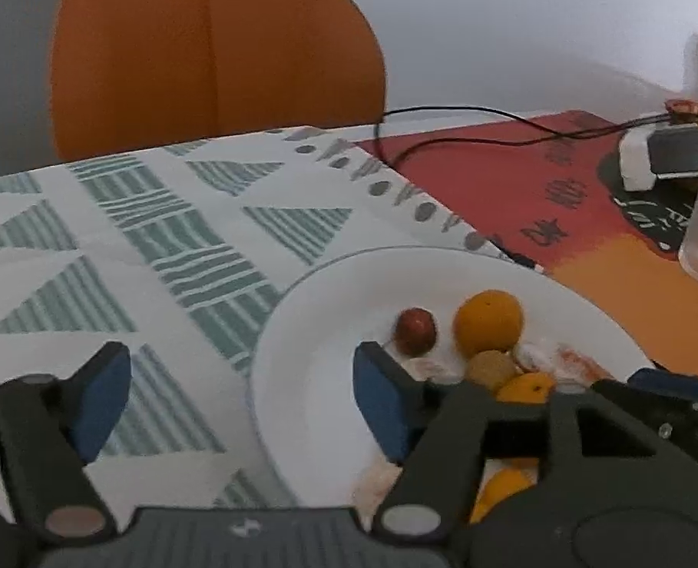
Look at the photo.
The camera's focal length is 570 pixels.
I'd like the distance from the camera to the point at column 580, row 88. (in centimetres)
81.0
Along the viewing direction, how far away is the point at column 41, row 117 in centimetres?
142.1
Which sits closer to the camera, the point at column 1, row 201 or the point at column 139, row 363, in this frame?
point at column 139, row 363
